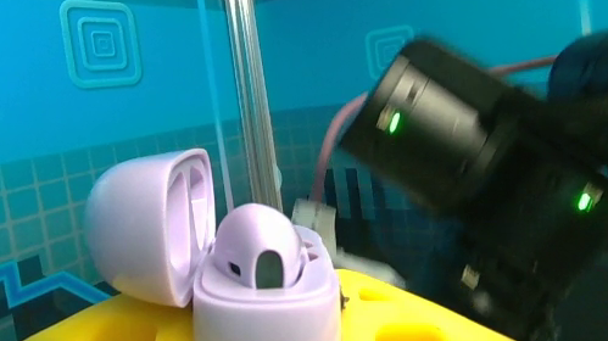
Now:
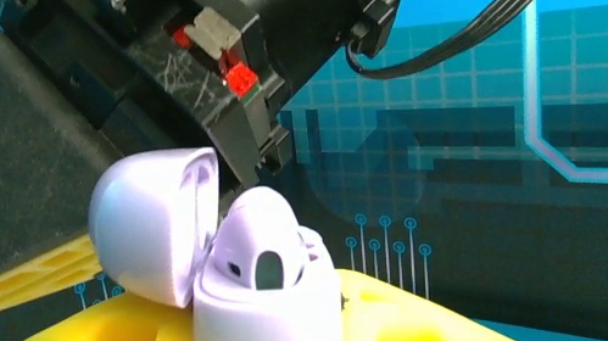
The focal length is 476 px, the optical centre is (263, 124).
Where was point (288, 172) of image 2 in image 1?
[353, 226]
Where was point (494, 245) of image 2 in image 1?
[567, 307]
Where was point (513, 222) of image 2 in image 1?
[586, 284]
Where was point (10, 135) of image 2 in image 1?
hidden
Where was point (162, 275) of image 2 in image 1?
moved
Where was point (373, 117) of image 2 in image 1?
hidden
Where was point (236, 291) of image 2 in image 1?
moved
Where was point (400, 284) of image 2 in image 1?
out of view
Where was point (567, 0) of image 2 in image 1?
out of view
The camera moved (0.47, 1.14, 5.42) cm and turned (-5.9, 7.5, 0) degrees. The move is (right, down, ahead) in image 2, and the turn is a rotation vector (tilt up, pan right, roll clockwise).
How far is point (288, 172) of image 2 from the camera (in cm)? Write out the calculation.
In image 1: (353, 226)
Lens distortion: small
With the camera's turn undone = (353, 226) rotated by (5.9, -7.5, 0) degrees = (289, 174)
Shift in y = 174 − 172 = 2 px, too small to triangulate
Depth ≈ 75.8 cm
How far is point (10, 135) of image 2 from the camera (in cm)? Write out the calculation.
In image 1: hidden, so can't triangulate
Depth ≈ 9.7 cm
